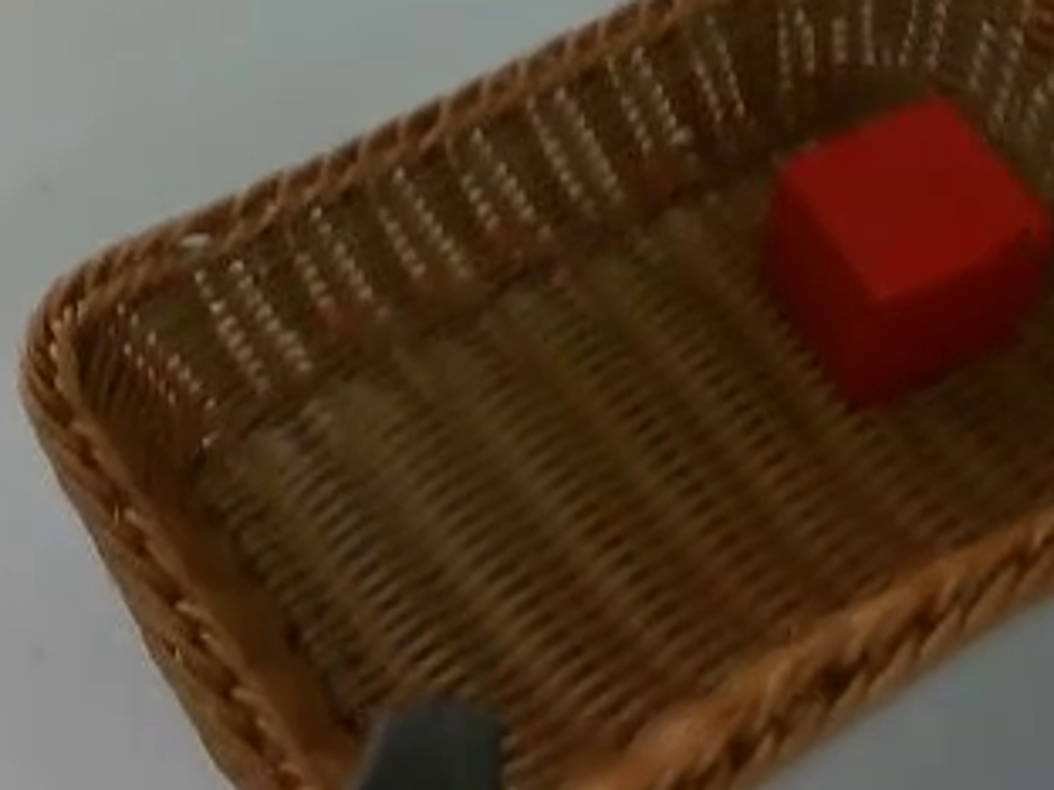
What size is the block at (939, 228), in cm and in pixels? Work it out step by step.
Actual span ≈ 7.0 cm
Opposite edges: (781, 307), (1026, 185)
Span in pixels = √((1026 - 781)² + (307 - 185)²) = 274 px
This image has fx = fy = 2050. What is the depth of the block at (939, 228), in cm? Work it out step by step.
Distance from the camera = focal length · actual span / span in pixels = 2050 · 7.0 / 274 = 52.4 cm
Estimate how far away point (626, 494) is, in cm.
51.5
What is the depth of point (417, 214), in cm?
52.8
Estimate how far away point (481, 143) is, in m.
0.528
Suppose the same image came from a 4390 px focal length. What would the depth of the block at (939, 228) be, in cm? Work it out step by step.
Distance from the camera = focal length · actual span / span in pixels = 4390 · 7.0 / 274 = 112.2 cm
